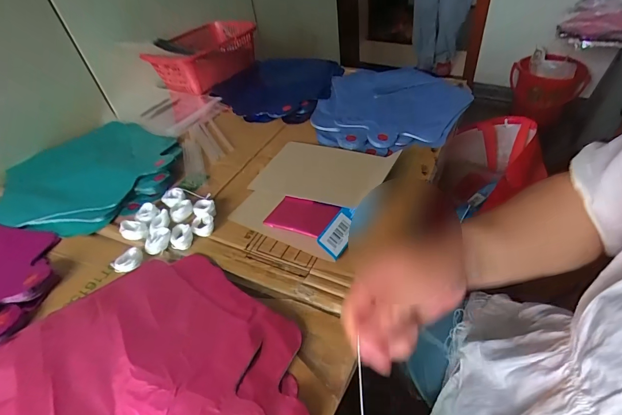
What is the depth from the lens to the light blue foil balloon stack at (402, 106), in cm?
59.9
